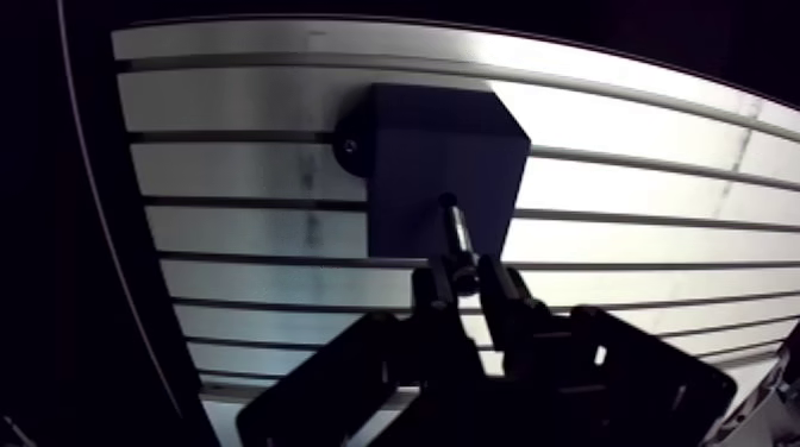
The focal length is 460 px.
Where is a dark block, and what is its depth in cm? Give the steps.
Location: (443, 138)
Endpoints: (369, 171), (522, 171)
Size in the image = 522 - 369 = 153 px
Physical size ~ 7.4 cm
Distance = focal length * physical size / size in the image = 460 * 7.4 / 153 = 22.2 cm
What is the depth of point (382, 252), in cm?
24.3
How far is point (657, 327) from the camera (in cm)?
41.2
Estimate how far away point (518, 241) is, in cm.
33.3
